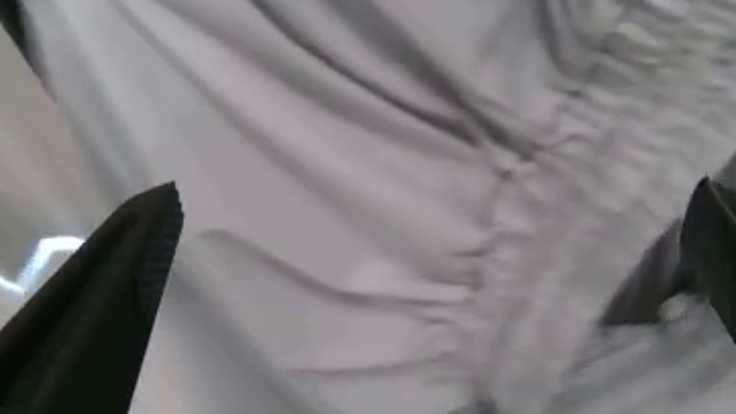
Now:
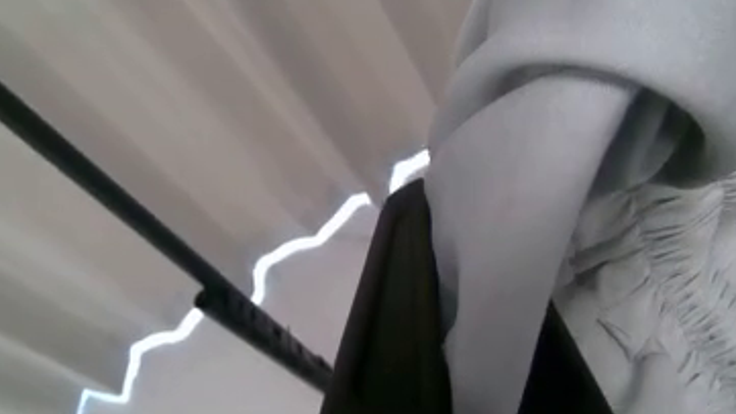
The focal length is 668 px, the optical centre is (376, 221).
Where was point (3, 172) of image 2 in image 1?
out of view
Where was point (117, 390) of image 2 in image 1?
[15, 277]
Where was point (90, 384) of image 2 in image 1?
out of view
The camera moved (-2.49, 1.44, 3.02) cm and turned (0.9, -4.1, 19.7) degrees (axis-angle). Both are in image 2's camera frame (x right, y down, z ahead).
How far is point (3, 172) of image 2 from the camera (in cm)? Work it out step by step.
Same point in image 1: out of view, so can't triangulate
Depth ≈ 115.2 cm
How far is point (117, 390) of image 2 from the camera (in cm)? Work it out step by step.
Same point in image 1: (15, 277)
Lens distortion: small
Corrected for the turn = (15, 277) rotated by (-0.9, 4.1, -19.7) degrees = (113, 392)
Parallax in x = 113 − 117 = -4 px, too small to triangulate
Depth ≈ 159.6 cm
